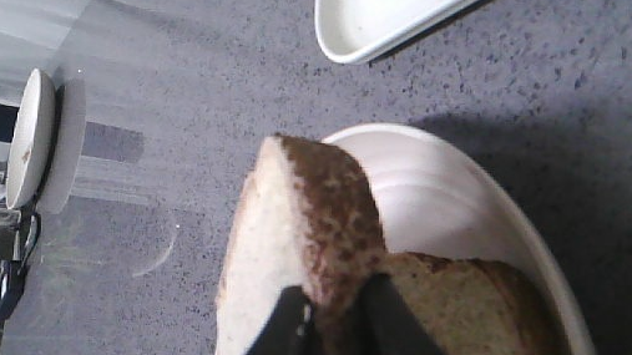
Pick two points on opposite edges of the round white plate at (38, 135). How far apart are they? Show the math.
Real size ≈ 19.8 cm
Edge pixels: (17, 207), (46, 73)
Apparent size = √((46 - 17)² + (207 - 73)²) = 137 px
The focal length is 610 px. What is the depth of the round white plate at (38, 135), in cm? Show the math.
Distance from the camera = focal length × real size / apparent size = 610 × 19.8 / 137 = 88.2 cm
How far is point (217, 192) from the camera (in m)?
0.378
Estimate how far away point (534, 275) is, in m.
0.162
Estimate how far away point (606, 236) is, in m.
0.165
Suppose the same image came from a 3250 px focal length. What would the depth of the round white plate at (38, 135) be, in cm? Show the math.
Distance from the camera = focal length × real size / apparent size = 3250 × 19.8 / 137 = 469.7 cm
